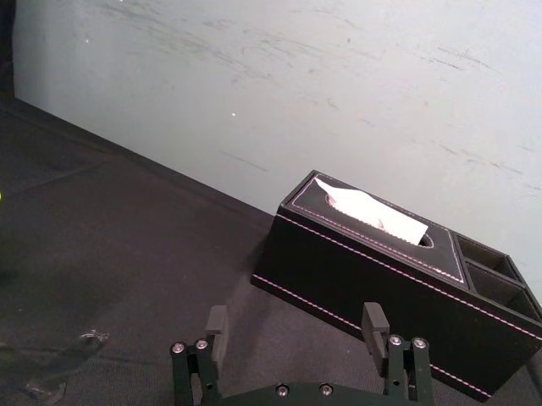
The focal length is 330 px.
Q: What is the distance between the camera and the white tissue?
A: Approx. 0.34m.
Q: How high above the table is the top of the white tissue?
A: Approx. 0.11m.
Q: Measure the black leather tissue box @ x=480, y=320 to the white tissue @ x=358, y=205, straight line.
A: Approx. 0.14m.
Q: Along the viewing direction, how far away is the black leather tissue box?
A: Approx. 0.27m.
